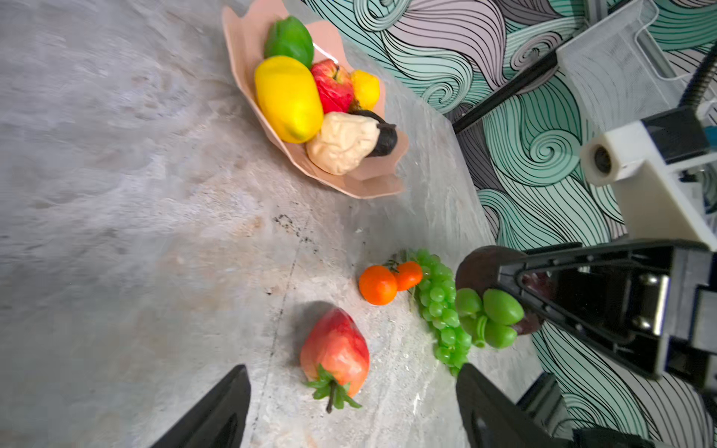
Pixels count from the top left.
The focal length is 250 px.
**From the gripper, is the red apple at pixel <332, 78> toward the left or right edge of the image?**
Left

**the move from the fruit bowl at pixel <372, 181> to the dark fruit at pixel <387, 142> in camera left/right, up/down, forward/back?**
0.7 inches to the right, 1.7 inches up and 0.4 inches back

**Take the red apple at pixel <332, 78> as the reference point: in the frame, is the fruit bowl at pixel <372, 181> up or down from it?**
Down

